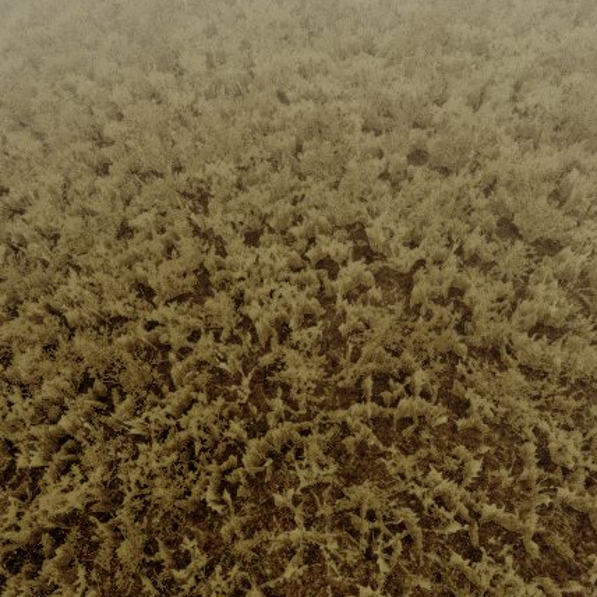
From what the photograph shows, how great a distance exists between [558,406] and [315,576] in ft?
9.47

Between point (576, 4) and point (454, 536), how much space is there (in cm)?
878

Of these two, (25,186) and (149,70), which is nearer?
(25,186)

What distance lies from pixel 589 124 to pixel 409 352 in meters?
4.10

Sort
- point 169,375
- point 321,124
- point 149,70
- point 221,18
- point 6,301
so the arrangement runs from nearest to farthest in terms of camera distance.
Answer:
point 169,375 < point 6,301 < point 321,124 < point 149,70 < point 221,18

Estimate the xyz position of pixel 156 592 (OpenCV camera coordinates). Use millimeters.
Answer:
(-1254, 2580, 3763)

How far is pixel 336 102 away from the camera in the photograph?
726cm

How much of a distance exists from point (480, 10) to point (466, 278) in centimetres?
552

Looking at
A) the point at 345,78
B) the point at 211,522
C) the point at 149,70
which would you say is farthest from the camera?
the point at 149,70

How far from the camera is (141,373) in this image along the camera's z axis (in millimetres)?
5187

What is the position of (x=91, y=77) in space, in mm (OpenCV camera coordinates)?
(-4589, -4872, 9404)

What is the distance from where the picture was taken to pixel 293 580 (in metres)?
4.10

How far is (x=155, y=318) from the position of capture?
547 cm

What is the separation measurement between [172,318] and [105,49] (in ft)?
24.0

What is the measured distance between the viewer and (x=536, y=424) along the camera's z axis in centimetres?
436

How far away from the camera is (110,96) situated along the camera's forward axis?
8160 mm

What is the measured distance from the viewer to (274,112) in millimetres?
7900

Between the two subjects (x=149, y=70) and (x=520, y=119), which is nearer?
(x=520, y=119)

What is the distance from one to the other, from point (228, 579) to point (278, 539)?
0.58 meters

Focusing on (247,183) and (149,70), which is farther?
(149,70)

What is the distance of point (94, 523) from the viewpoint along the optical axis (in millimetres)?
4485

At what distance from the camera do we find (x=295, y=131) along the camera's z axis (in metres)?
7.34

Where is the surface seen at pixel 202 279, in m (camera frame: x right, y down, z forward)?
(-1.37, -0.26, 6.15)
